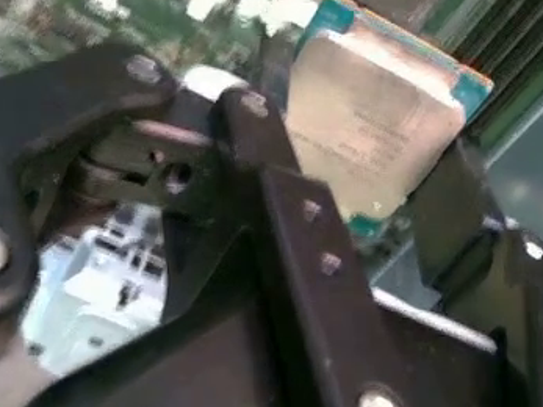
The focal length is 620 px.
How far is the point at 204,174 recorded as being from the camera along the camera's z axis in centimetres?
10.5

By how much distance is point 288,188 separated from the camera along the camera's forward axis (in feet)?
0.29

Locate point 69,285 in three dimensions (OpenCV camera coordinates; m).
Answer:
(-0.078, 0.031, 0.250)

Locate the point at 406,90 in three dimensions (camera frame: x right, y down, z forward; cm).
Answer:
(3.0, -2.5, 13.6)

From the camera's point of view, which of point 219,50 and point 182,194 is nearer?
point 182,194

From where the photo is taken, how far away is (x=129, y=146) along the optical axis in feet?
0.33

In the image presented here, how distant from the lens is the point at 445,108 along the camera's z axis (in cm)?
13.9

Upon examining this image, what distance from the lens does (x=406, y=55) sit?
0.14 m

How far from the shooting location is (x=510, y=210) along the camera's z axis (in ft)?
0.84

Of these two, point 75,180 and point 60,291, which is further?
point 60,291

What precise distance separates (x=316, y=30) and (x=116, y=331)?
0.574 ft

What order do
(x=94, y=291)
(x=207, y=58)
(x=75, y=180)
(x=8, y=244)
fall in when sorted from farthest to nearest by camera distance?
(x=207, y=58)
(x=94, y=291)
(x=75, y=180)
(x=8, y=244)

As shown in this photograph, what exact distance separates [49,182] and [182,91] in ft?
0.10

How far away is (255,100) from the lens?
0.11 m

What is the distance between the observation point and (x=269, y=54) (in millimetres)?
132

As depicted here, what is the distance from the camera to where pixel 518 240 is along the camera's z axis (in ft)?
0.38

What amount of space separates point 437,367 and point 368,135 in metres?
0.07

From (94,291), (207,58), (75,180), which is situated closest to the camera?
(75,180)

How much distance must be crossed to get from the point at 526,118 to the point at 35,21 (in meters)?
0.22

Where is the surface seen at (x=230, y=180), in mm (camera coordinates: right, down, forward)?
(-6, -4, 97)

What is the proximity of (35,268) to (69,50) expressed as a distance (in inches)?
9.14

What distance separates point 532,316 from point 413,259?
0.22 m
